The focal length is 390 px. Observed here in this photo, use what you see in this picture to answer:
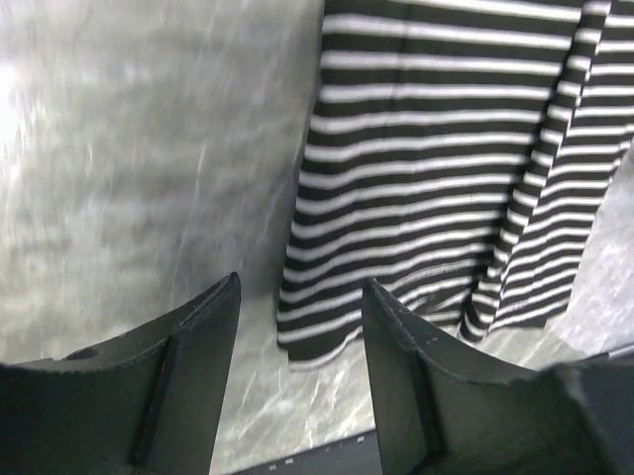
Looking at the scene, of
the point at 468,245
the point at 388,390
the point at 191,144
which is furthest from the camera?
the point at 468,245

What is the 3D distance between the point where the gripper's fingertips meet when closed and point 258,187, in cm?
4.1

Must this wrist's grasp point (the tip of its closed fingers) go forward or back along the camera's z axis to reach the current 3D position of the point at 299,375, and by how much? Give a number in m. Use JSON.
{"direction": "forward", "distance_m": 0.053}

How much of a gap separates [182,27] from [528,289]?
0.804 ft

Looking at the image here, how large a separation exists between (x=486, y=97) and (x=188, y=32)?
0.12m

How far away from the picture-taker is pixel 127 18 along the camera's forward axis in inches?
3.93

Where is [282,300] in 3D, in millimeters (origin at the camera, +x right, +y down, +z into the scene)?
(-14, 26, 166)

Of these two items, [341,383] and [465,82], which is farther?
[341,383]

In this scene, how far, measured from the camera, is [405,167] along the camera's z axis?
16.4 centimetres

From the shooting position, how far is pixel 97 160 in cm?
11.3

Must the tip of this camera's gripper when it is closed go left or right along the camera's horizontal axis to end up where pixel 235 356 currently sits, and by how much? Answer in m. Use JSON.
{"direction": "left", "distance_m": 0.031}

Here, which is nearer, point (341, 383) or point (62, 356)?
point (62, 356)

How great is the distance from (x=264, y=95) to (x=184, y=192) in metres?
0.04

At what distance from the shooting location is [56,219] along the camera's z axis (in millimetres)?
116

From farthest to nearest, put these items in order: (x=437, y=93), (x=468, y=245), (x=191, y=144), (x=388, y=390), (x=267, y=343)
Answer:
(x=468, y=245) > (x=267, y=343) > (x=437, y=93) > (x=191, y=144) > (x=388, y=390)

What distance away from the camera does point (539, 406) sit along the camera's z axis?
38 mm

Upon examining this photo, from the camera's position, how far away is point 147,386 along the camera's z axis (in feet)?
0.23

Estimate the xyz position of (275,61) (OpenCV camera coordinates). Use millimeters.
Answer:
(-12, -56, 121)

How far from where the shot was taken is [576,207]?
23.2 centimetres

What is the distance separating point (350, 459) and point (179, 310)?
0.22m

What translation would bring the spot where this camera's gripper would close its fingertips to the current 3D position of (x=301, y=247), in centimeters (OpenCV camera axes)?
(0.0, -1.5, 0.6)

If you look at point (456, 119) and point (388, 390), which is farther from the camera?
point (456, 119)

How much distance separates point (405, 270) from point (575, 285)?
179 mm

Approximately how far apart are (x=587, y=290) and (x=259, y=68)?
1.025 feet

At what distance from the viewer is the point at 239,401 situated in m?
0.19

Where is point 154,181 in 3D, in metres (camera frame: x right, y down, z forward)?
(-0.051, -0.019, 0.123)

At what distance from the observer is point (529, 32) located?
15.5 centimetres
